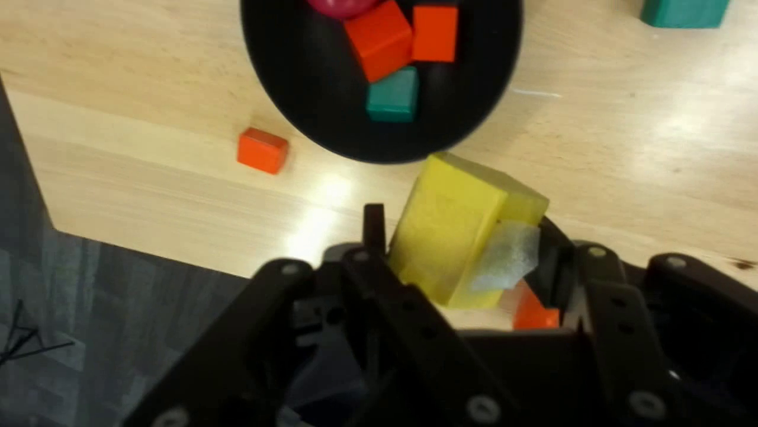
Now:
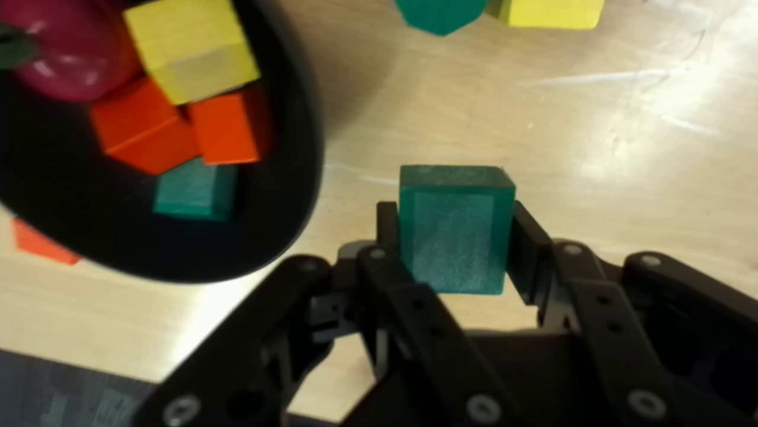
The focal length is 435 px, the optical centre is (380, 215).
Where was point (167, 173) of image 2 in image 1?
[377, 82]
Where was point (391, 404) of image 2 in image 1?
on the gripper
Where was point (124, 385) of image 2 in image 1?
hidden
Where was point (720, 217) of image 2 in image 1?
out of view
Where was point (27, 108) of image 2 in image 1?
[288, 35]
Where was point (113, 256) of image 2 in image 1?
[341, 141]
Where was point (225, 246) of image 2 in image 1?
[420, 134]
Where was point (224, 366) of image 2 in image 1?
on the gripper
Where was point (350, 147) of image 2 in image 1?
hidden
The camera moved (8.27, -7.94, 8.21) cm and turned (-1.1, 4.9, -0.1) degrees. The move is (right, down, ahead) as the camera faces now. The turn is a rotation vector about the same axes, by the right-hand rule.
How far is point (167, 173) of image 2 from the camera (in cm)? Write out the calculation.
In image 1: (377, 82)
Lens distortion: small
Corrected for the turn = (377, 82) rotated by (1.1, -4.9, 0.1) degrees = (340, 72)
Parallax in x = 340 - 167 = 173 px
Pixels from centre = 340 - 380 = -40 px
Depth = (focal length · move right - pixels from centre · move ahead) / parallax = (435 · 8.27 - (-40) · 8.21) / 173 = (3597.45 - (-328.4)) / 173 = 3925.85 / 173 = 22.7 cm
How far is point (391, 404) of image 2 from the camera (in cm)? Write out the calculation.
In image 1: it moves with the camera, so can't triangulate
Depth by eye ≈ 7.7 cm
